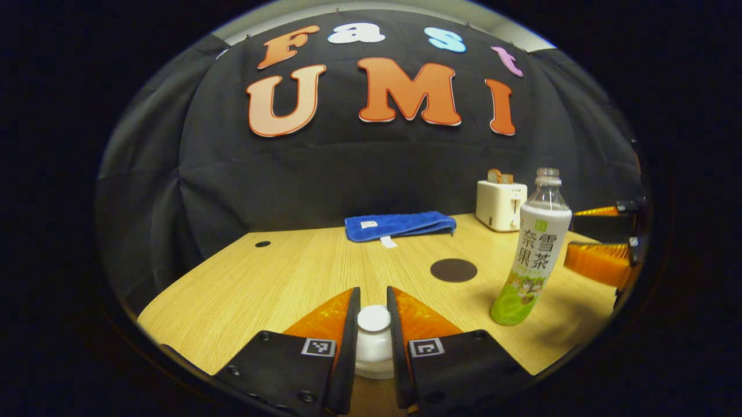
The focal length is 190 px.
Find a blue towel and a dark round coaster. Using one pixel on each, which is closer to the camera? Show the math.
Blue towel: pixel (367, 227), depth: about 58.7 cm
Dark round coaster: pixel (449, 270), depth: about 33.1 cm
Compare the depths: 33.1 < 58.7
Answer: dark round coaster
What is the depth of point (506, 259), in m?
0.318
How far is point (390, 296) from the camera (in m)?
0.130
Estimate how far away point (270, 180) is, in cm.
57.6
